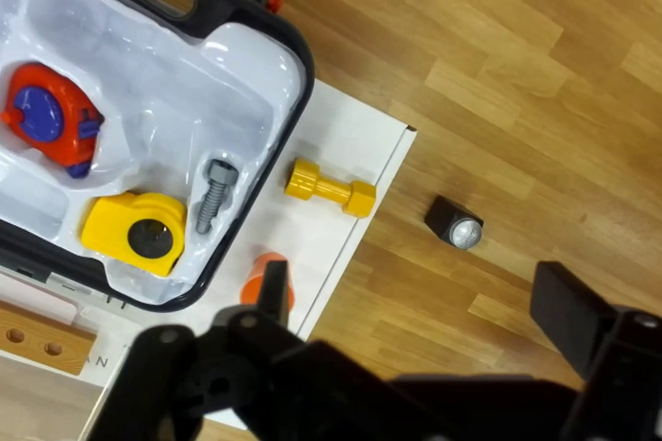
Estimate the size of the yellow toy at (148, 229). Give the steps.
Actual span ≈ 6.3 cm
Edge pixels: (91, 208), (183, 243)
Span in the image = √((183 − 91)² + (243 − 208)²) = 98 px
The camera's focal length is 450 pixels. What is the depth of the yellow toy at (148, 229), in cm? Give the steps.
Distance from the camera = focal length × actual span ÷ span in the image = 450 × 6.3 ÷ 98 = 28.9 cm
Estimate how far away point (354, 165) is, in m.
0.357
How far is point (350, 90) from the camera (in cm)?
45.1
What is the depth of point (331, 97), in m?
0.338
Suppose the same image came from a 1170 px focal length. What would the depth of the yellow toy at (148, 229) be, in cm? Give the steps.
Distance from the camera = focal length × actual span ÷ span in the image = 1170 × 6.3 ÷ 98 = 75.2 cm
